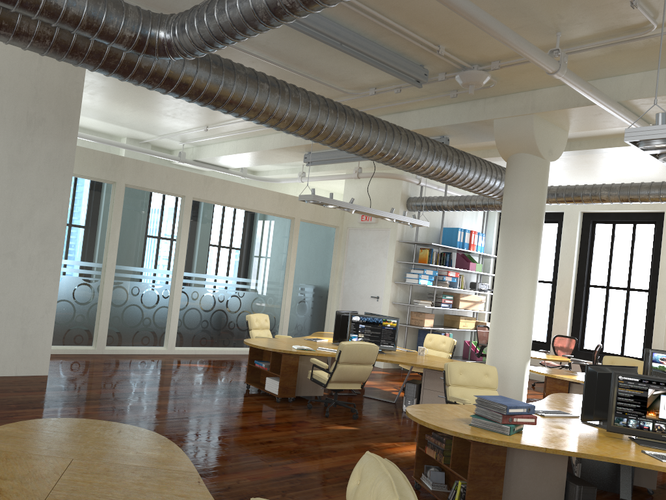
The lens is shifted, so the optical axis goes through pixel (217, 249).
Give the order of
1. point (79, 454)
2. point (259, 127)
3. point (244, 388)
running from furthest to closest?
point (259, 127)
point (244, 388)
point (79, 454)

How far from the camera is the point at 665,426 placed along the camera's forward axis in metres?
4.67

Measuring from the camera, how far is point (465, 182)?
828cm

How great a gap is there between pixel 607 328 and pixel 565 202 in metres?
10.9

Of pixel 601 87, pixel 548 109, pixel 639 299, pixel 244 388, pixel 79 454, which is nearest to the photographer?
pixel 79 454

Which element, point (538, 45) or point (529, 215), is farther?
point (529, 215)

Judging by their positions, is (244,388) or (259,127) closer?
(244,388)

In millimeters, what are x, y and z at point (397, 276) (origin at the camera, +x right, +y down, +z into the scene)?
(3911, 575, 12582)

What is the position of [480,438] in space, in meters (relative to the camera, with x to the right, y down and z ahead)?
(1.95, 1.40, 4.29)

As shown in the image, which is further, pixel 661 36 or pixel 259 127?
pixel 259 127

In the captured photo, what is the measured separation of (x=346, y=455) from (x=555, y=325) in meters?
9.69

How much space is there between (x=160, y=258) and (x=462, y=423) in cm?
700

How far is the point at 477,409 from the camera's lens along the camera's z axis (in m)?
4.72

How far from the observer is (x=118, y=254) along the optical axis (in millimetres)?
10325

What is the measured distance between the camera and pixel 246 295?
39.9ft

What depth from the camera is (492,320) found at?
304 inches

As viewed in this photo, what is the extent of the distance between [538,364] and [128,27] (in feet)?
42.3

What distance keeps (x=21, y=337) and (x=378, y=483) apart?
249 inches

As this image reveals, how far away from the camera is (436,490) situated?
4.90m

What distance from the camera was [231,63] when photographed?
5.62m

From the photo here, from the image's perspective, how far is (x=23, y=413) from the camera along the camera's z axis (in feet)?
19.9

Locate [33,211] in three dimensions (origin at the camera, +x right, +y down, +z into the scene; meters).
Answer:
(-2.48, -0.51, 7.75)

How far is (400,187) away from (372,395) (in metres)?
5.17
